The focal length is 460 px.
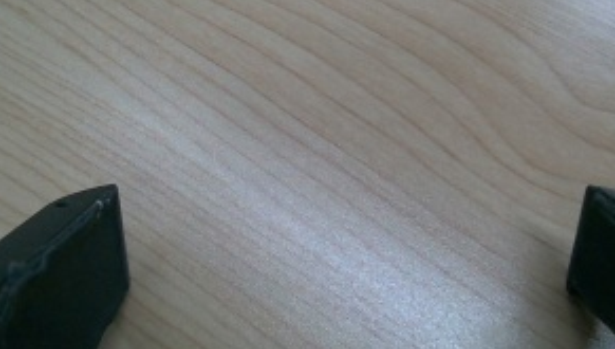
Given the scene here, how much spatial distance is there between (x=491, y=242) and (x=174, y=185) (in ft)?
0.24

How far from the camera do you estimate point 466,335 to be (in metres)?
0.09

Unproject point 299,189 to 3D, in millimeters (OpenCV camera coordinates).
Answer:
(-2, 3, 108)

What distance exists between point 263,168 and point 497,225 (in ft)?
0.18

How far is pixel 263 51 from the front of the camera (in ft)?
0.41

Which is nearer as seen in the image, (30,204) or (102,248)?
(102,248)

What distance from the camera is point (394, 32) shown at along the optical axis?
129 mm

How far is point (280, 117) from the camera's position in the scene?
0.12 meters

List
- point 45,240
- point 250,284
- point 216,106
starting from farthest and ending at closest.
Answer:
point 216,106
point 250,284
point 45,240

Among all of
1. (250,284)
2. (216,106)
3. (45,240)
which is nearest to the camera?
(45,240)

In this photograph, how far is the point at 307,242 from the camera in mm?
102

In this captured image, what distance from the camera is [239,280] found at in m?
0.10

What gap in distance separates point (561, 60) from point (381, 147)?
0.06 meters

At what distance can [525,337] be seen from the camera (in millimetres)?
93

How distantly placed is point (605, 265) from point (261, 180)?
0.07 metres

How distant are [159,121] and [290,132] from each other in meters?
0.03

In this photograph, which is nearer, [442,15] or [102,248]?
[102,248]

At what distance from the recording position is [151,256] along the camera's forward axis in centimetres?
10.1

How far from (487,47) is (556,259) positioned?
2.37 inches

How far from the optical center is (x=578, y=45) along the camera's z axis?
0.13 metres

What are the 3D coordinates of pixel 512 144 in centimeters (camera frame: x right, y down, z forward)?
(5.1, -0.7, 11.3)

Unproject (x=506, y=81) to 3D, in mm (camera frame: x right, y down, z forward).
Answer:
(53, -25, 122)
